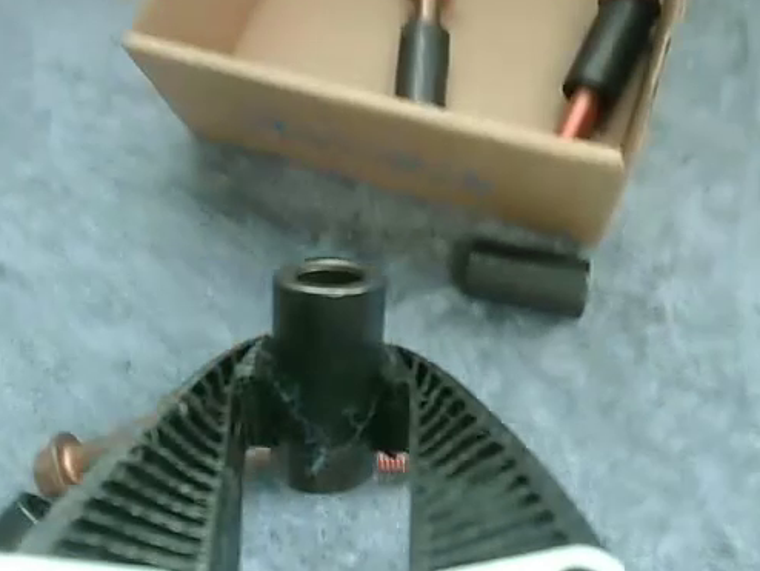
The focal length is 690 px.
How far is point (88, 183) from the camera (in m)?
0.260
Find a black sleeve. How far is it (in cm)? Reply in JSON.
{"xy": [328, 303], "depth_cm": 10.3}
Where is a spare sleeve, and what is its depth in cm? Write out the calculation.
Position in the image: (523, 276)
Edges: (451, 265), (587, 288)
Size in the image = √((587 - 451)² + (288 - 265)²) = 138 px
Physical size ≈ 4.4 cm
Depth = focal length × physical size / size in the image = 690 × 4.4 / 138 = 22.0 cm
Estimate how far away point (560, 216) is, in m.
0.204
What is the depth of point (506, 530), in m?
0.083
